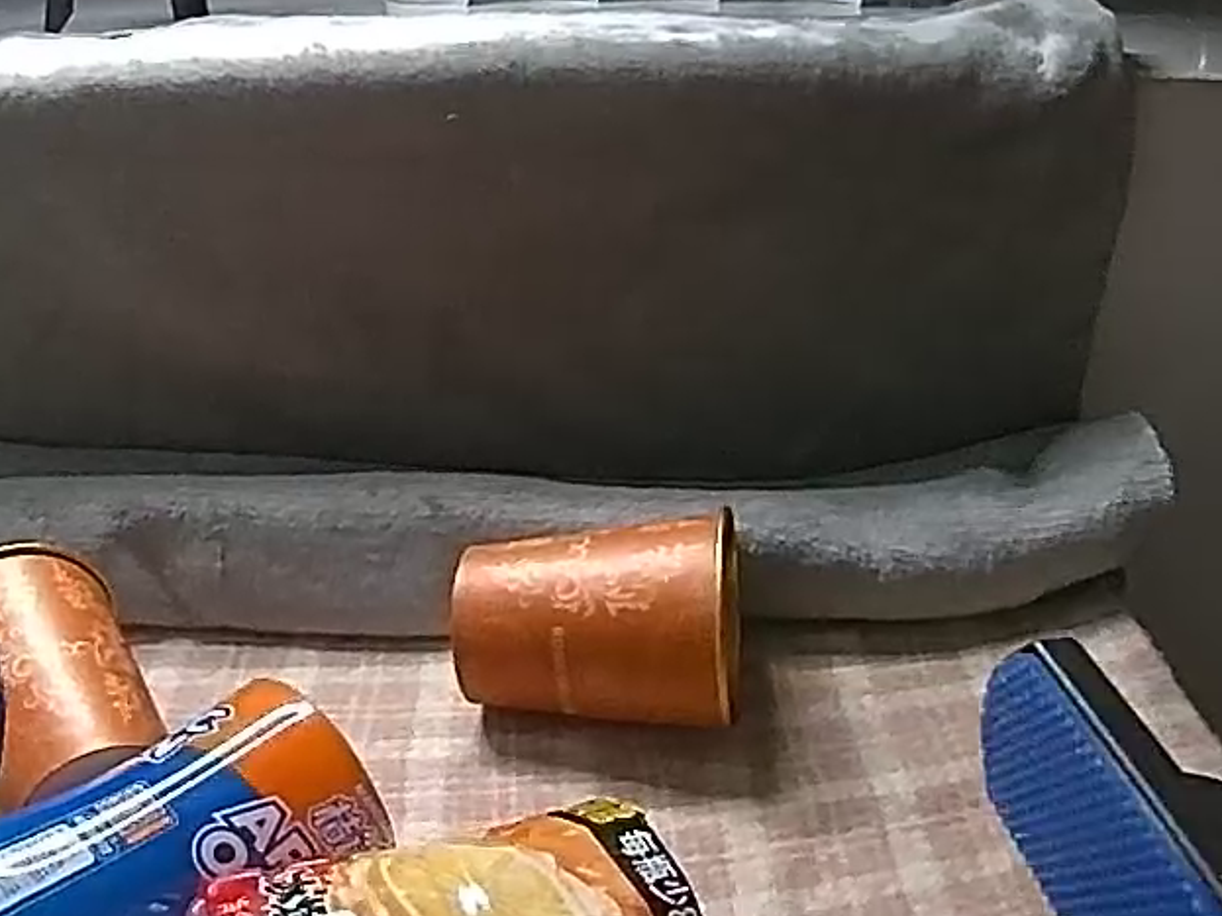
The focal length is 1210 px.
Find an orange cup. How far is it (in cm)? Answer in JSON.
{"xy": [591, 622], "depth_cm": 34.4}
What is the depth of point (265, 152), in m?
0.414
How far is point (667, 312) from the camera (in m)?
0.435
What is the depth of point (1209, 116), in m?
0.406
